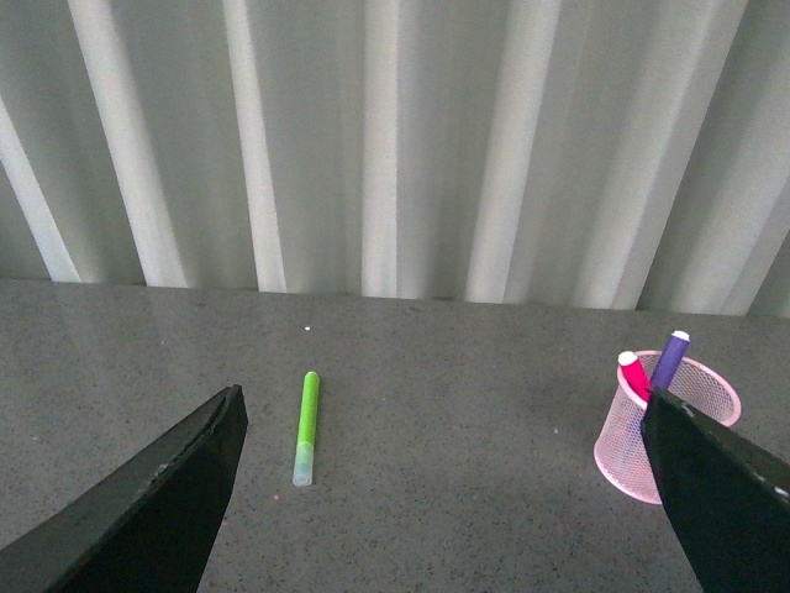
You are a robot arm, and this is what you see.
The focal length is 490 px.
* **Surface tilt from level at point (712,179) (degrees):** 86 deg
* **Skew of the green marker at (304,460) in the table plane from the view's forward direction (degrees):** 5 deg
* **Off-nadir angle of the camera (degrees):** 60 deg
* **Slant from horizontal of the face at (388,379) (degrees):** 0 deg
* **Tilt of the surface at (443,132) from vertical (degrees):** 2 deg
